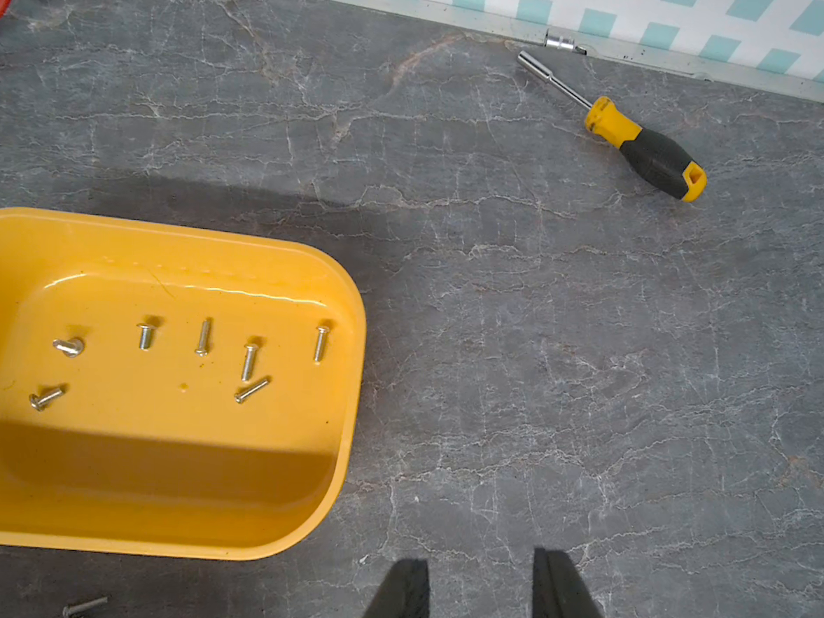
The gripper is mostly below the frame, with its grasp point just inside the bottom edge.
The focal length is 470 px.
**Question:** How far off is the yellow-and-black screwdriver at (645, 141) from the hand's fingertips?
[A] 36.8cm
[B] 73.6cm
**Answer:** A

